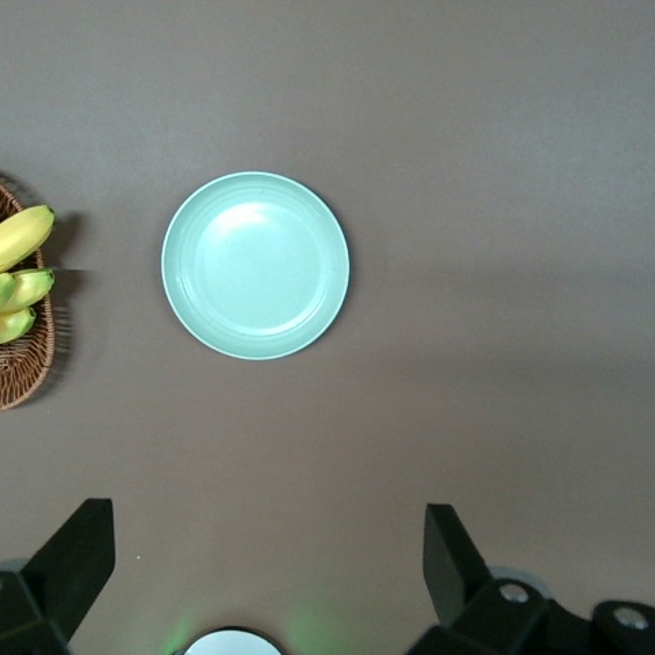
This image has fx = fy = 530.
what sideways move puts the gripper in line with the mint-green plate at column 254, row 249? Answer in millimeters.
43 millimeters to the left
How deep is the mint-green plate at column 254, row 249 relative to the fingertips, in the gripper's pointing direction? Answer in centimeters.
41.9 centimeters
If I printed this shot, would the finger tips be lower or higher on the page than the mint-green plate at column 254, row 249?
lower
